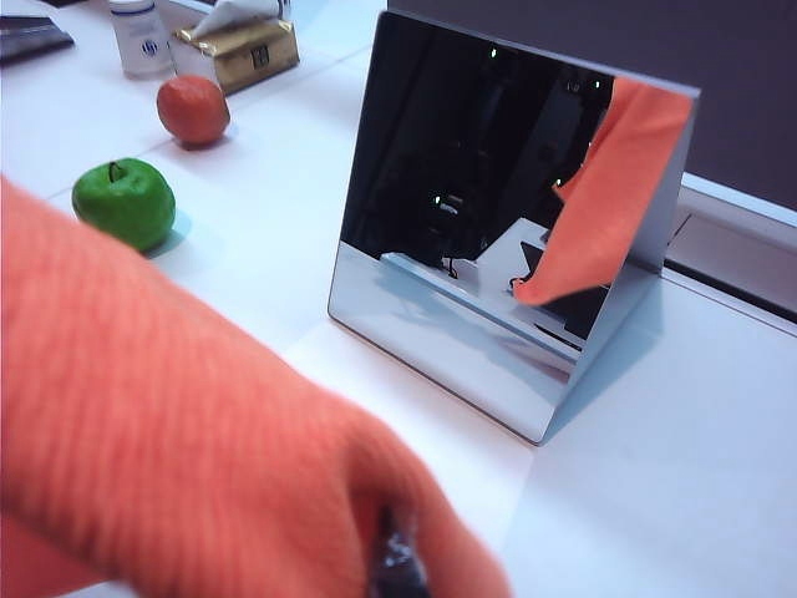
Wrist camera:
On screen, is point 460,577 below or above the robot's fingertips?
Below.

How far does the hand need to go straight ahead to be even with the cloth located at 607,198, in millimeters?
222 millimeters.

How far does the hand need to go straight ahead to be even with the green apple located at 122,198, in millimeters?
373 millimeters.

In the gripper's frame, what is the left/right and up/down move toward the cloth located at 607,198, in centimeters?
11.0 centimeters right / 3.0 centimeters down.

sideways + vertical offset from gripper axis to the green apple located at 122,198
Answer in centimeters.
23.1 centimeters left / 9.4 centimeters down.

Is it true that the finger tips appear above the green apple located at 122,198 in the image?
No.

